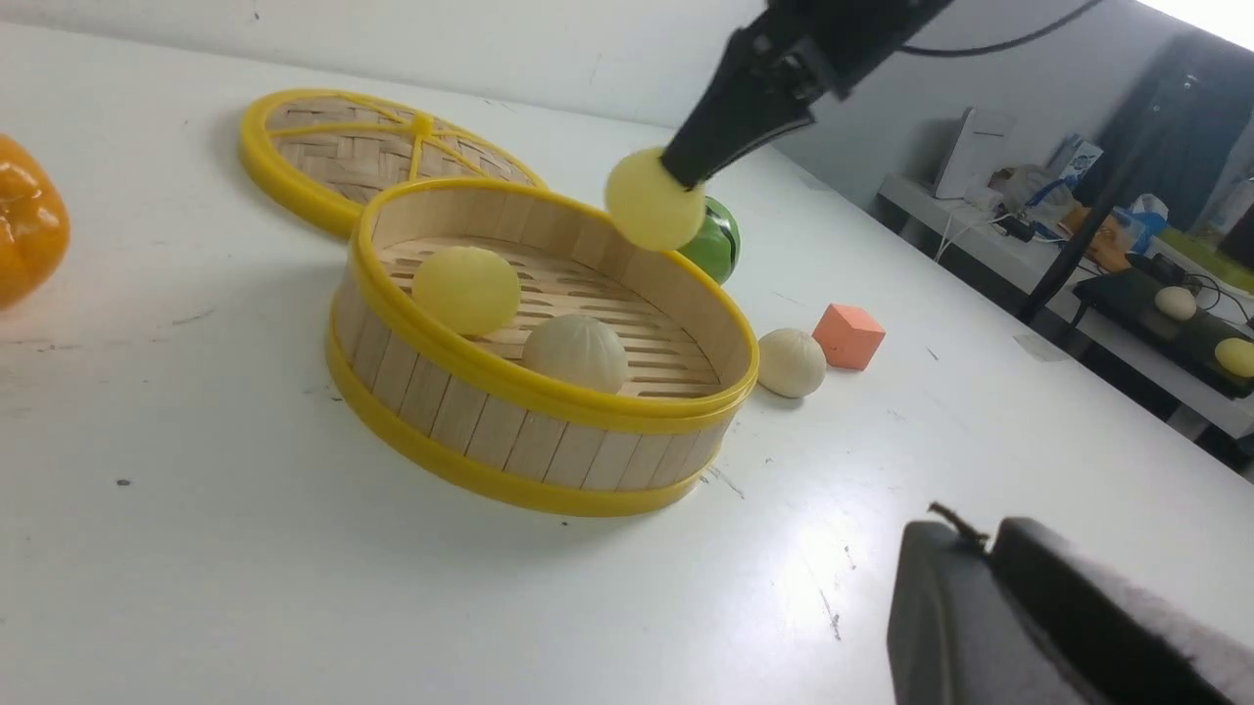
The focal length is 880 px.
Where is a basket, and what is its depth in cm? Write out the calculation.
Pixel: (563, 448)
Opposite edges: (345, 271), (725, 430)
Apparent size = √((725 - 345)² + (430 - 271)²) = 412 px
Physical size ≈ 20.0 cm
Depth = focal length · physical size / apparent size = 880 · 20.0 / 412 = 42.7 cm
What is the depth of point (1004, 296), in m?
1.341
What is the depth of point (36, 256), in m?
0.363
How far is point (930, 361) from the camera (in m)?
0.764
